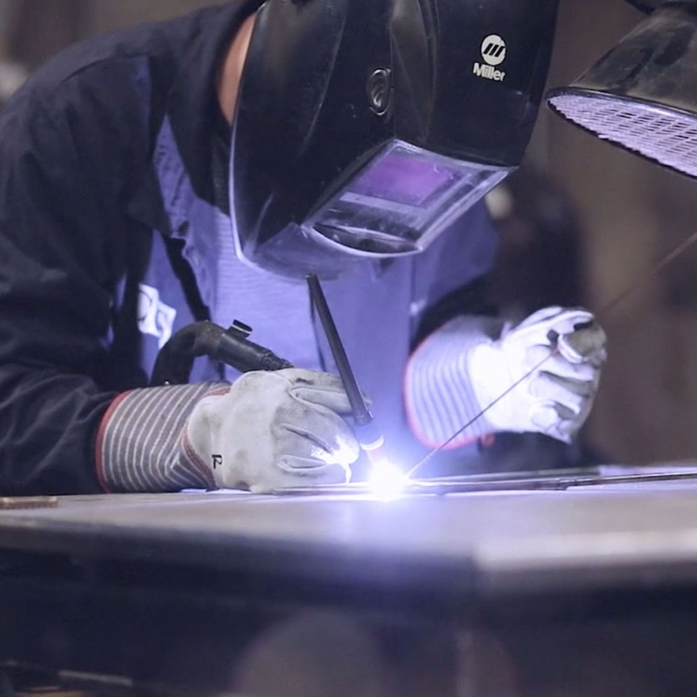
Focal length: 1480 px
Range to the welder's right glove at x=228, y=435 (m)?
=> It's roughly 1.10 m from the lens.
Give me the range from the camera to the striped glove cuff at x=447, y=383. Answer in m.
=> The depth is 1.46 m.
how far the spot at pixel x=57, y=35 from the striped glove cuff at x=447, y=383
Answer in m.
=> Close to 0.57 m.
